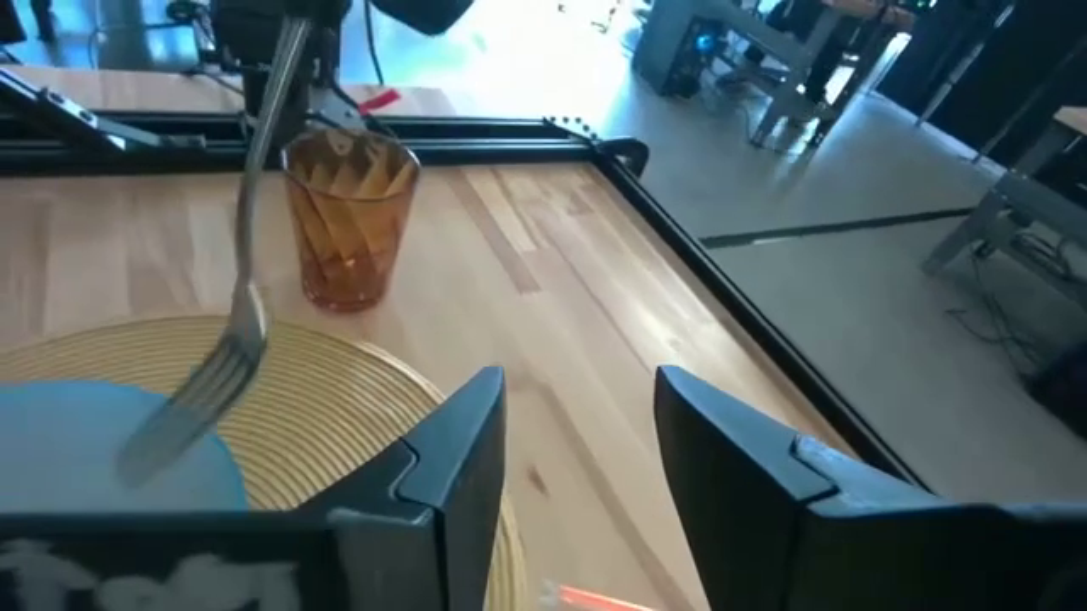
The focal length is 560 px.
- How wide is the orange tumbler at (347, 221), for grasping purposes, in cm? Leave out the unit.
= 7.3
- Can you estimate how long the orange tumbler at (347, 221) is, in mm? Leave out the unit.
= 132
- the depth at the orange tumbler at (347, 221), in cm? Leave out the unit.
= 35.7
